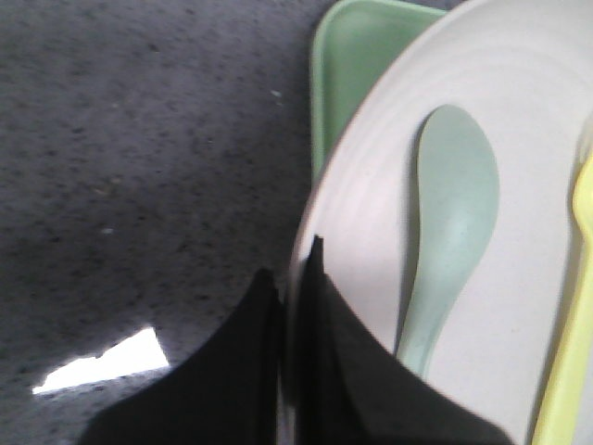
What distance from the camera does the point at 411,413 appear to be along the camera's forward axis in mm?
63

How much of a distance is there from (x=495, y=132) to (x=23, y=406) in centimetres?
20.4

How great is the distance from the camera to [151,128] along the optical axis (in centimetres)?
19.7

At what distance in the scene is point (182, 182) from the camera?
202 mm

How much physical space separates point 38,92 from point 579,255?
23.5 centimetres

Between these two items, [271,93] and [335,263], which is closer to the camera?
[335,263]

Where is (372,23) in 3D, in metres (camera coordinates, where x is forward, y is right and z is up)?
(0.253, 0.041, 0.099)

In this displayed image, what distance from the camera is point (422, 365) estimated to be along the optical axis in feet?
0.548

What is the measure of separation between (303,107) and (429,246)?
0.103 m

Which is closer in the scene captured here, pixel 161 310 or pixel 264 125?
pixel 161 310

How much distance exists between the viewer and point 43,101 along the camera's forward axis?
0.585ft

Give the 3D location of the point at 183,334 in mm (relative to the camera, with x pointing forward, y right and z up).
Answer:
(197, -49, -57)

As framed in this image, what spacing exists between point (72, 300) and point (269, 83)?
13.0 cm

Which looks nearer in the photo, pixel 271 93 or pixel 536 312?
pixel 536 312

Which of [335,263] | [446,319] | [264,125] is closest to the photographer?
[335,263]

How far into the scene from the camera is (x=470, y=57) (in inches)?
6.21

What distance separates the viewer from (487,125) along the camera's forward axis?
6.77 inches

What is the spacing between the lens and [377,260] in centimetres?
15.7

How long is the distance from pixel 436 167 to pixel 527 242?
0.058 meters

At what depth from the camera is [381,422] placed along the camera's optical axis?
6.1 centimetres

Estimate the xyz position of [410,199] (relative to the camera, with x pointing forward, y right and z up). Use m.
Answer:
(0.161, 0.040, 0.001)

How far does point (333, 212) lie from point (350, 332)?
5.9cm

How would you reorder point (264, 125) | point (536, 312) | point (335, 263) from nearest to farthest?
point (335, 263), point (536, 312), point (264, 125)
